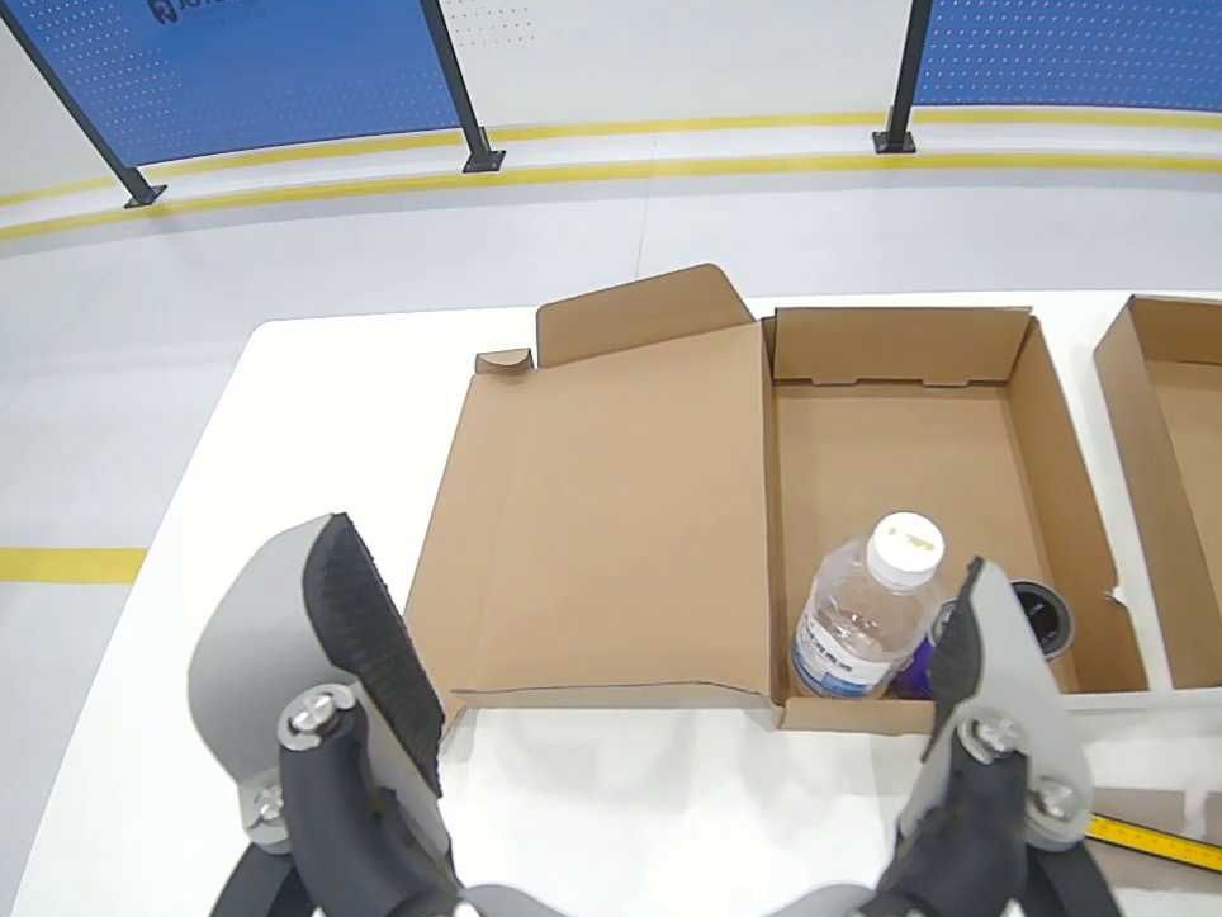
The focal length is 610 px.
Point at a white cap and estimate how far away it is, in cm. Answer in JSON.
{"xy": [908, 547], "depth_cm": 26.1}
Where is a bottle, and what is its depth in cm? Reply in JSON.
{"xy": [874, 598], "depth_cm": 28.6}
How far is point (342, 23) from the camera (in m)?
1.860
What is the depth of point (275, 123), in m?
2.158
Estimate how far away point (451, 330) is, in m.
0.596
